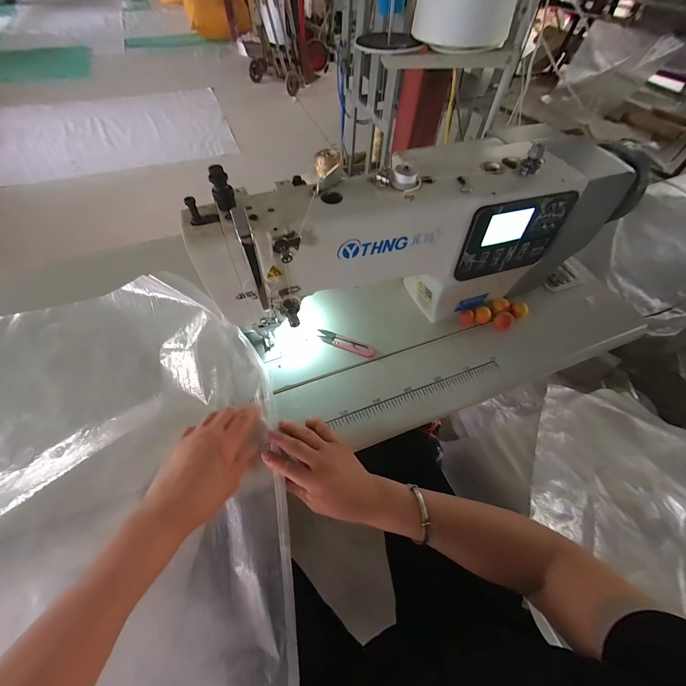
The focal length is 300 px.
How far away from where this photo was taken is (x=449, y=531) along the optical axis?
0.343 metres

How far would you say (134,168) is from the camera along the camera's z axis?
188.8cm

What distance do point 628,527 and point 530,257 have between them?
515 millimetres

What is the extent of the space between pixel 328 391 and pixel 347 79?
1.808m

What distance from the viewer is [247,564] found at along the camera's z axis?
1.103 ft

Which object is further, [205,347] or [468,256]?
[205,347]

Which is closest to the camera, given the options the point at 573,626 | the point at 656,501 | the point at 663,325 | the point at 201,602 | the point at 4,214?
the point at 573,626

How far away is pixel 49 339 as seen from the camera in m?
0.457

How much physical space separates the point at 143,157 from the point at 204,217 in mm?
2346

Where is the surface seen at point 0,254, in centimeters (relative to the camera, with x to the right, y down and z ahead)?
(-168.0, -43.2, 145.0)

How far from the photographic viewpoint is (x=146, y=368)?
44.0 centimetres

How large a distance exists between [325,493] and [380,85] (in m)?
1.713

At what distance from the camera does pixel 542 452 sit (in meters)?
0.645

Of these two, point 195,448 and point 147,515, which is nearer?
point 147,515

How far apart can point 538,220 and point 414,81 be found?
2.426ft

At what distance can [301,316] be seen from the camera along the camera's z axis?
0.506 m

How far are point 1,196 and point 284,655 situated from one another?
7.367ft

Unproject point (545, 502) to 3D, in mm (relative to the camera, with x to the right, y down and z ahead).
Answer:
(383, 300, 559)

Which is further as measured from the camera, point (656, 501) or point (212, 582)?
point (656, 501)

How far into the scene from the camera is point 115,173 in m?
1.831

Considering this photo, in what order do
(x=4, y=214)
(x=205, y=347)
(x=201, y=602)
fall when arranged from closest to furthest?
(x=201, y=602), (x=205, y=347), (x=4, y=214)

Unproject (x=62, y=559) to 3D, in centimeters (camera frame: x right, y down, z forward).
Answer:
(-30.3, 23.3, 31.9)

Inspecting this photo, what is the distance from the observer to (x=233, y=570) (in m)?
0.336
